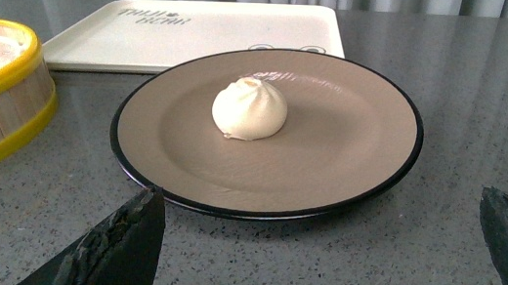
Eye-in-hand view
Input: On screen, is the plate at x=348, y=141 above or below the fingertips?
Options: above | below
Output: above
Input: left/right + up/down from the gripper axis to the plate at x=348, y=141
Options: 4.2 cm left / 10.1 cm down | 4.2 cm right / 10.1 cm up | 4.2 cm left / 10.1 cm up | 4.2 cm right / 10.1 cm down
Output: 4.2 cm right / 10.1 cm down
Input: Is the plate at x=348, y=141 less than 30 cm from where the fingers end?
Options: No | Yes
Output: Yes
